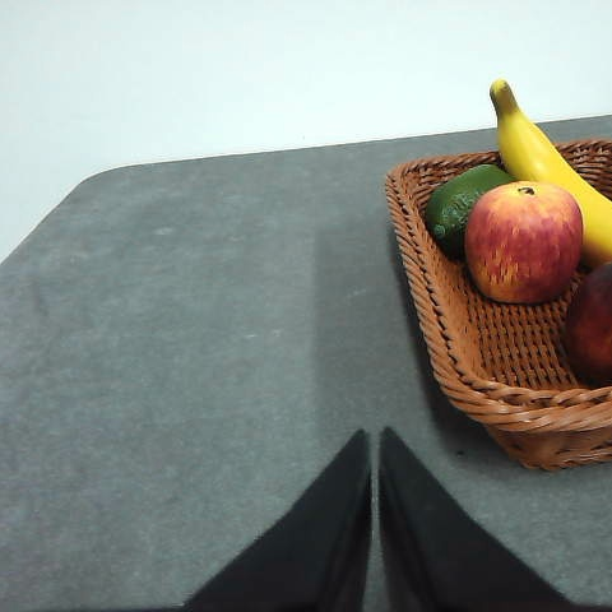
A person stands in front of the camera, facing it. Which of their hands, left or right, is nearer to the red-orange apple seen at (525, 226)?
Left
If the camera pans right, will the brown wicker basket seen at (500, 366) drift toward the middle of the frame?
Yes
